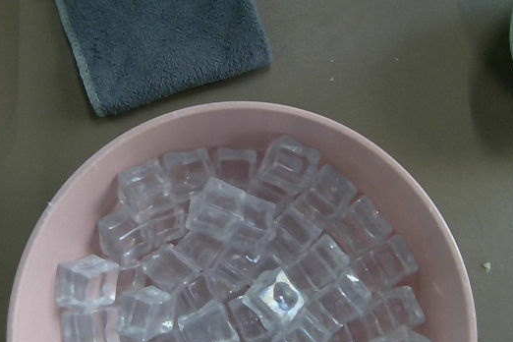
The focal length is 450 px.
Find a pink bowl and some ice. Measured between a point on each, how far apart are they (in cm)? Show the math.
Pink bowl: at (62, 236), depth ≈ 21.5 cm
Ice: at (86, 280), depth ≈ 22.3 cm
Gap across the image ≈ 2.4 cm
Depth gap = 22.3 - 21.5 = 0.8 cm
Total distance = √(gap across the image² + depth gap²) = √(2.4² + 0.8²) = 2.5 cm
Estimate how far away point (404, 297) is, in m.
0.224
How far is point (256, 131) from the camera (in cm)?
22.0
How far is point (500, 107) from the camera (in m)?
0.304
